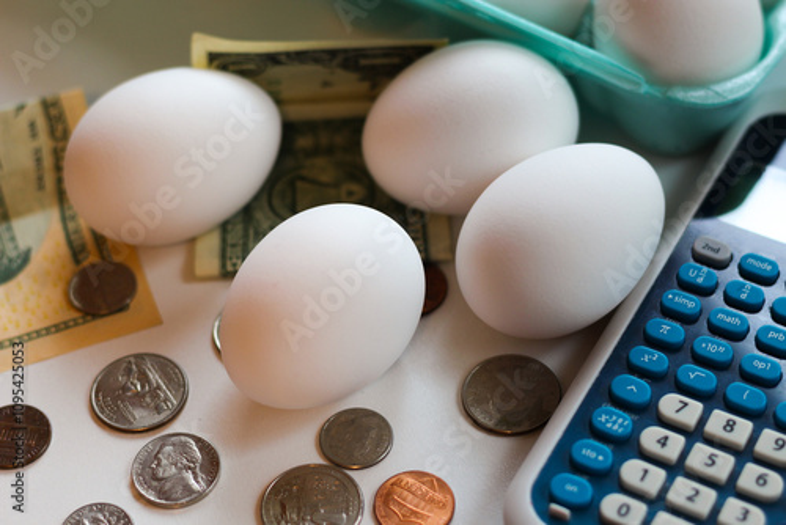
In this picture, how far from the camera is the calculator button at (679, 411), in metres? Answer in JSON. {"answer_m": 0.297}
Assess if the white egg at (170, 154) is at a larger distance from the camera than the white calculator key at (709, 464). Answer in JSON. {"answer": true}
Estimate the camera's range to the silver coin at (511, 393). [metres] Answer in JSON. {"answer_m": 0.318}
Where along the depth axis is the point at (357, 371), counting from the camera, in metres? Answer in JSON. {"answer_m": 0.304}
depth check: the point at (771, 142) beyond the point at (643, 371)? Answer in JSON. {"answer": true}
